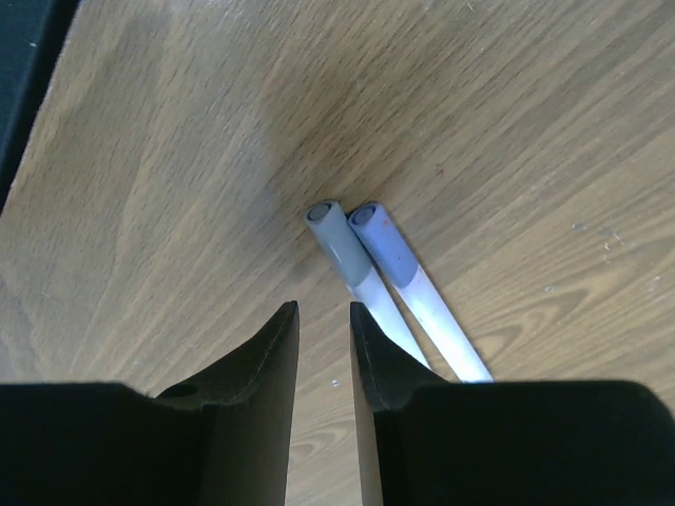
Is the blue cap near (371, 221) positioned to the left or right of the gripper in this frame?

right

What is the distance that the fingertips are from the grey cap near (327, 220)? No need to be exact. Write numbers in words.

three centimetres

What is the depth value of the blue cap near (371, 221)? No need to be exact. Write numbers in words.

thirteen centimetres

